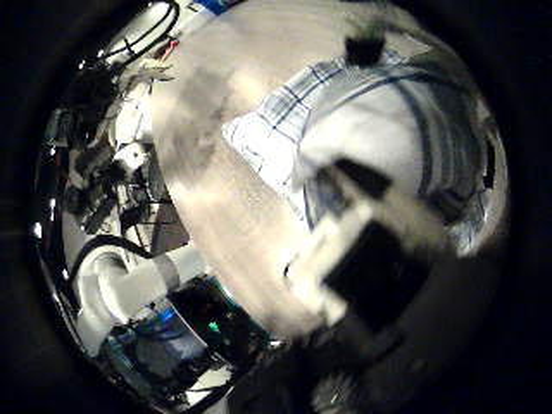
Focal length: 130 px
Operator: Is the distance from the camera to point (188, 166) greater than the distance to point (254, 238)? Yes or no?
Robot: yes
Operator: How much distance separates the camera from point (218, 142) in cm?
Robot: 19.1 cm
Operator: Depth to point (181, 230), please. I need it in cm.
Robot: 158.6 cm
Operator: How far is point (171, 290) from me, looking through this camera in cm?
Robot: 23.3 cm
Operator: From the camera's viewpoint, is point (187, 157) closer in than point (273, 228)? Yes or no?
Robot: no
